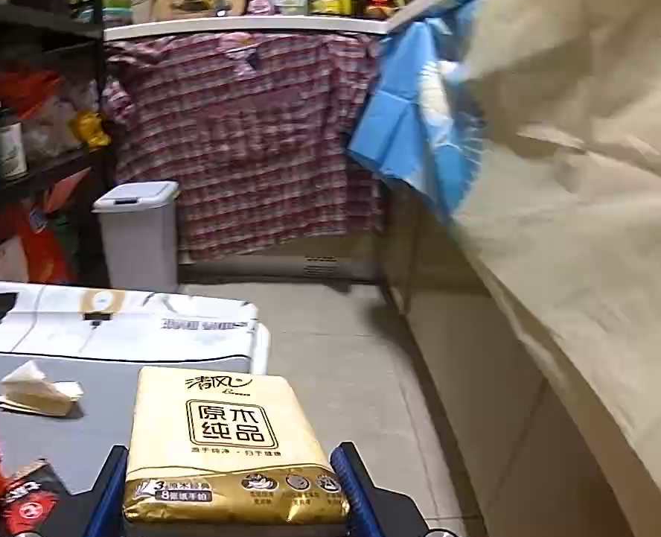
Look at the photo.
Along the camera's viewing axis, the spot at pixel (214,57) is 116.7 cm out.
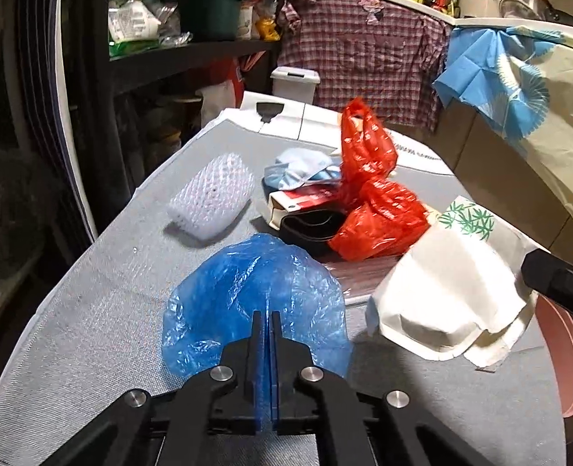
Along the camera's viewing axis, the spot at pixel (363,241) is 19.8 cm out.
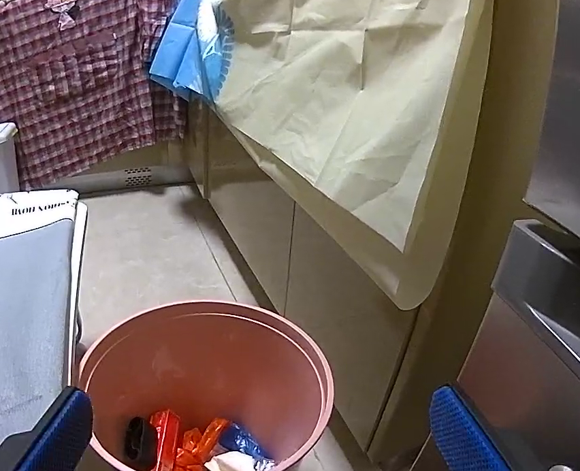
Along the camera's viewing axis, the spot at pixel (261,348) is 47.5 cm out.
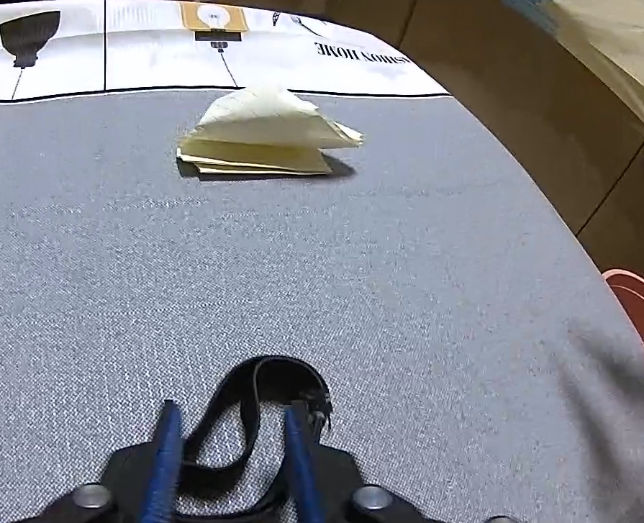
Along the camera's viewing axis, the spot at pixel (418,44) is 88.0 cm out.
